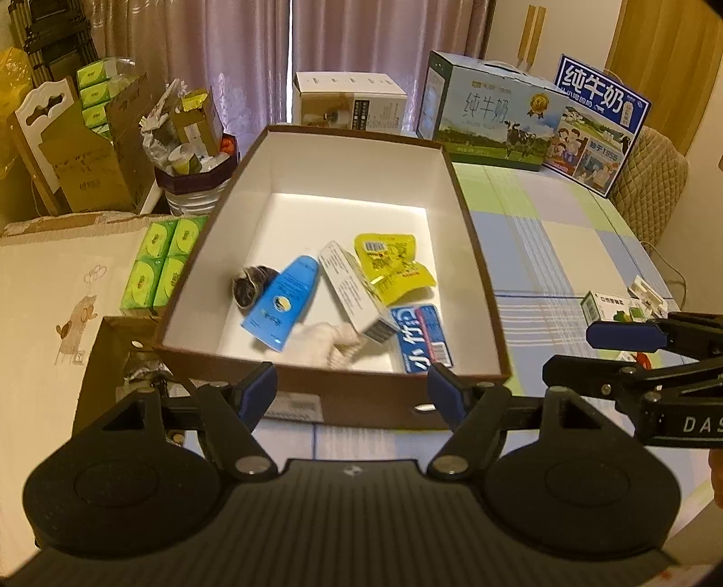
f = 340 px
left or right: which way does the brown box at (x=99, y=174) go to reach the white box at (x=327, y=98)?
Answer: right
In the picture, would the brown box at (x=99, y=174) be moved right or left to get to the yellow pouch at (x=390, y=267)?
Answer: right
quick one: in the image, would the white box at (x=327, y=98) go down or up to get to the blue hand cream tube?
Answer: down
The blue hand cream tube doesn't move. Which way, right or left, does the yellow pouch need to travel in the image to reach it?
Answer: left
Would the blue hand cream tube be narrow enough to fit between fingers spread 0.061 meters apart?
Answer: yes
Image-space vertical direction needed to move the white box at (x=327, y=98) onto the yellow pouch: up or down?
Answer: down
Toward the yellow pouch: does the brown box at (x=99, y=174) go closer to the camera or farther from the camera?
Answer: closer
